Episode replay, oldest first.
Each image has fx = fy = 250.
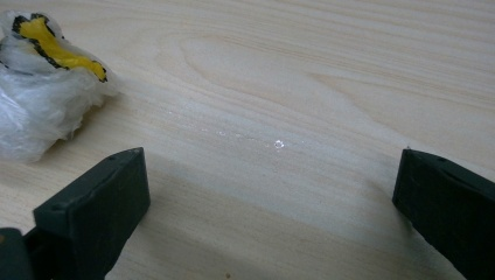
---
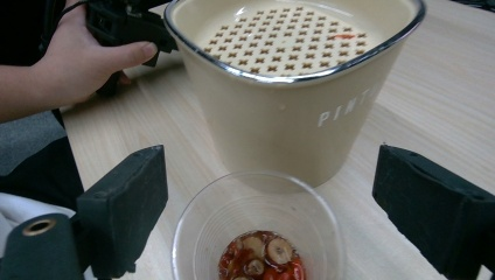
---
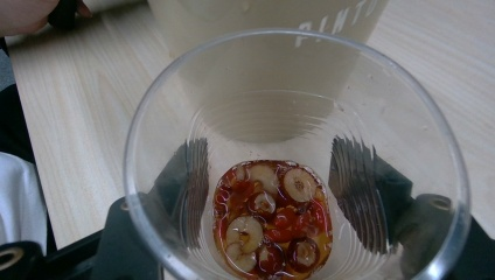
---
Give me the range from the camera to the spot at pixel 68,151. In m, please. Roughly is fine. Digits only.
0.19
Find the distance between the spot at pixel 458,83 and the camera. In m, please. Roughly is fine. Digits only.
0.22
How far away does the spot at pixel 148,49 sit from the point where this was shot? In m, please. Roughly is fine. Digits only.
0.26
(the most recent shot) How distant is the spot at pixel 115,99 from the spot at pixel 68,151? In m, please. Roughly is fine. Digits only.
0.06
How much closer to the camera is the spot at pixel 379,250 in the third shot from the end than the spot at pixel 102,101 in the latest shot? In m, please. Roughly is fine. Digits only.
0.13
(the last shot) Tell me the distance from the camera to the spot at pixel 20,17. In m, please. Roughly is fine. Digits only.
0.23
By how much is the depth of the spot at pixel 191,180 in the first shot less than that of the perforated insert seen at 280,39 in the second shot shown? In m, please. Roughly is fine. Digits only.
0.09
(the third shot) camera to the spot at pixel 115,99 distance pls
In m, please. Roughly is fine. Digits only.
0.22
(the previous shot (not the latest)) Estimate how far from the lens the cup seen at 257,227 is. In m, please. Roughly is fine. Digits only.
0.16
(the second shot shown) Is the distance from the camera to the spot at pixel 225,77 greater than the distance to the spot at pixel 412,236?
yes
